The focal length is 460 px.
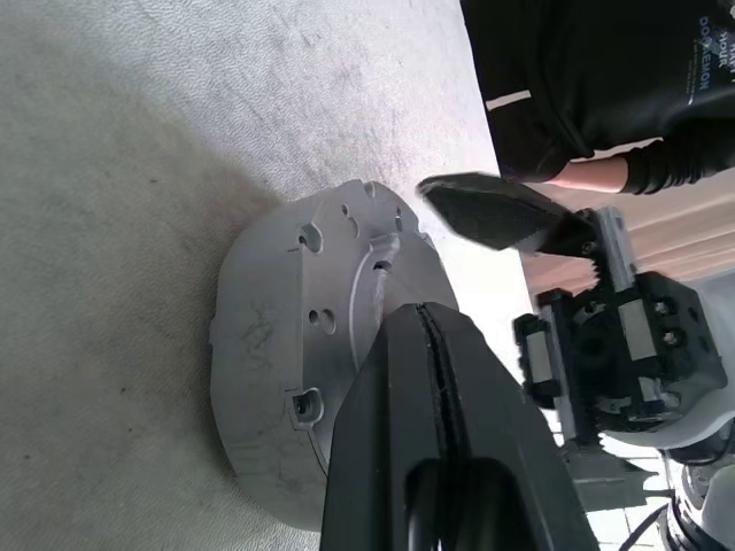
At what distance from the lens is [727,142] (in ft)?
2.452

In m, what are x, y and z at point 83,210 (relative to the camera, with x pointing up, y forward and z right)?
(0.014, 0.088, -0.056)

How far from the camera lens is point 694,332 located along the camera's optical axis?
137mm

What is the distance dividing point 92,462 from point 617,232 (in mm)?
161

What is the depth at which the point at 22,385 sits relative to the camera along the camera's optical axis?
0.073m

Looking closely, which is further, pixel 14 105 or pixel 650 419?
pixel 650 419

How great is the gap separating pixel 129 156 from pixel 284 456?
74 millimetres

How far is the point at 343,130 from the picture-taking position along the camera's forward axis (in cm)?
19.9

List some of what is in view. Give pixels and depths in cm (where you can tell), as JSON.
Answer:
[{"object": "motor housing", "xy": [258, 380], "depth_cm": 9.2}, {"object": "black sleeve", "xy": [598, 92]}]

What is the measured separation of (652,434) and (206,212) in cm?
15.7

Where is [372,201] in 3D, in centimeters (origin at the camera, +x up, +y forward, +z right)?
(2.3, 13.1, 0.1)

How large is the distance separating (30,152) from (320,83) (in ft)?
0.418

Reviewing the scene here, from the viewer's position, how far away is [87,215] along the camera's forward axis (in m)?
0.088

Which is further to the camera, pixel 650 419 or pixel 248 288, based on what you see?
pixel 650 419

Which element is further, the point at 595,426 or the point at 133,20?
the point at 595,426

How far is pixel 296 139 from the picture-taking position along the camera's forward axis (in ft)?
0.536

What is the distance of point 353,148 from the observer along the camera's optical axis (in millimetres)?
204

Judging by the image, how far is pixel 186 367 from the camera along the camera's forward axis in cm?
10.3
